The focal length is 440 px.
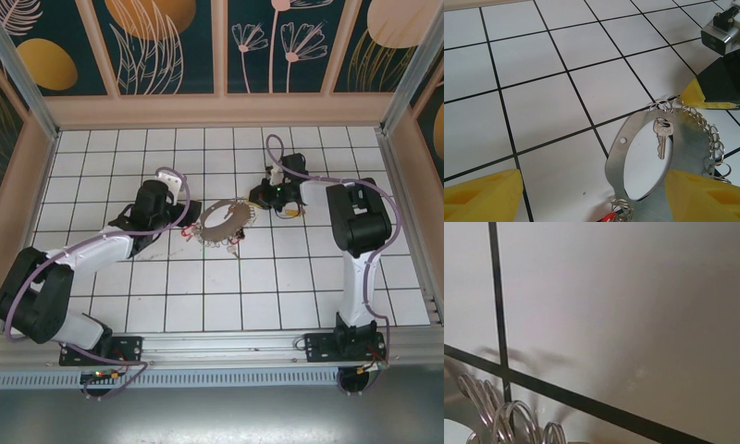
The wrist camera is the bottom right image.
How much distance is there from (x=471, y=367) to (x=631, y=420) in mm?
65

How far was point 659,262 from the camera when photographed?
0.250 feet

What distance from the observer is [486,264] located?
11.6 centimetres

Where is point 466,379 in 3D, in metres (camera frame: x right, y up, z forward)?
(-0.040, -0.015, 0.137)

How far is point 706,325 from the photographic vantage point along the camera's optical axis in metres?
0.073

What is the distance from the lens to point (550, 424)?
0.358 feet

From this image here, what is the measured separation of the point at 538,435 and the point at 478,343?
0.034 m

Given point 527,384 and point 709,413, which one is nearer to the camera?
point 709,413

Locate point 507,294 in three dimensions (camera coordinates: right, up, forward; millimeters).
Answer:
(-22, 10, 112)

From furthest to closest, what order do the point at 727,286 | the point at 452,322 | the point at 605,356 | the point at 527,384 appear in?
the point at 452,322 → the point at 527,384 → the point at 605,356 → the point at 727,286

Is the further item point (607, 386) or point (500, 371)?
point (500, 371)

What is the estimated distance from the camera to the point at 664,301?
0.077 m

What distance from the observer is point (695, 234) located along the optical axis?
0.070 meters

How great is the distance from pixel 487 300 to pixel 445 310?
1.09 inches

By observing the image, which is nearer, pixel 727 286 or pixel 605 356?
pixel 727 286

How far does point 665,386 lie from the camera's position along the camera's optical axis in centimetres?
8.1

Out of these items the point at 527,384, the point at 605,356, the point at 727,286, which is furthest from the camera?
the point at 527,384

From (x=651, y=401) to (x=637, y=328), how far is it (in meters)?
0.014

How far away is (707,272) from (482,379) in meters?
0.084

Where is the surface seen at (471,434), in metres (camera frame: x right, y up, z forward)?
(-0.040, -0.034, 0.143)

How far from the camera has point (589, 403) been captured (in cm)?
9.8

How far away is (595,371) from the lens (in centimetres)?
9.4
